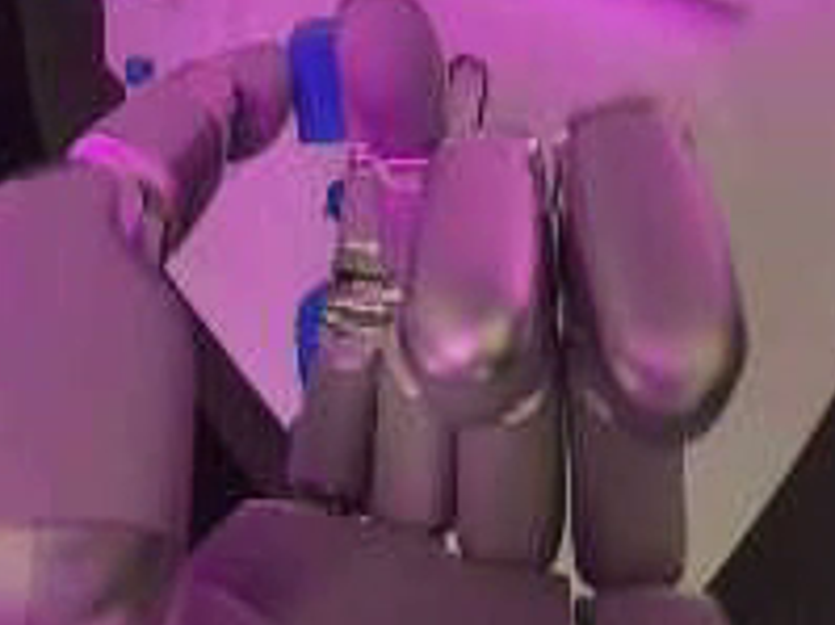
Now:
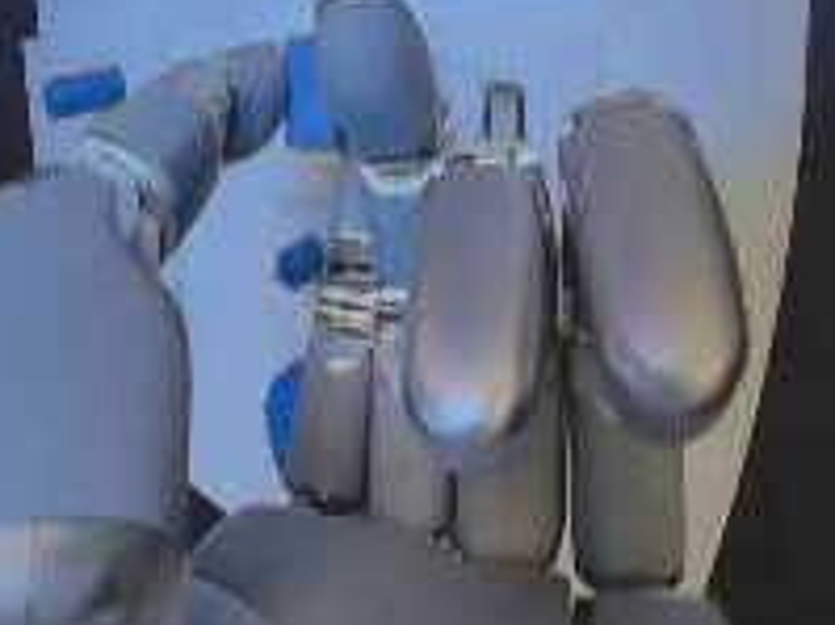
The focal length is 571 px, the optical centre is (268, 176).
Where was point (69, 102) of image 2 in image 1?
out of view
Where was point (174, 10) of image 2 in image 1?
out of view
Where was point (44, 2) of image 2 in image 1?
out of view
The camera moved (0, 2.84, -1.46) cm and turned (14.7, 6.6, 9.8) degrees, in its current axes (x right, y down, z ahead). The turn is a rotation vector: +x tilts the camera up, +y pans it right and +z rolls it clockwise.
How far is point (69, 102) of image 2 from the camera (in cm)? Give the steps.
Match in image 1: out of view, so can't triangulate
Depth by eye ≈ 23.3 cm
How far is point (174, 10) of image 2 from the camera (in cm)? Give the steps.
Match in image 1: out of view, so can't triangulate
Depth by eye ≈ 23.6 cm
